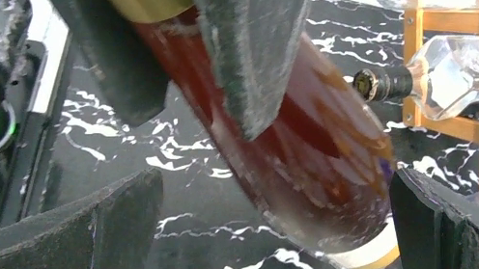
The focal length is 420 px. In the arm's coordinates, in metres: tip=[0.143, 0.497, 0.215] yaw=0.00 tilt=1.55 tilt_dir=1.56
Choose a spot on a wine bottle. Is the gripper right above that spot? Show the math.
Wine bottle: pixel (314, 167)
Where the gripper would land: (277, 177)
Gap right in the picture ≈ 0.008 m
Gap up in the picture ≈ -0.004 m
Picture right, in the arm's axes = (cos(yaw), sin(yaw)) = (cos(0.00), sin(0.00)) = (1.000, 0.000)
Picture up, in the arm's axes = (-sin(yaw), cos(yaw)) = (0.000, 1.000)
Move = gap right * picture right + gap up * picture up = 0.008 * (1.000, 0.000) + (-0.004) * (0.000, 1.000) = (0.008, -0.004) m
New position = tip + move = (0.143, 0.497) + (0.008, -0.004) = (0.151, 0.493) m
Length of the move = sqrt(0.008^2 + (-0.004)^2) = 0.009 m
Lined up (within 0.02 m)? 0.009 < 0.02, so yes
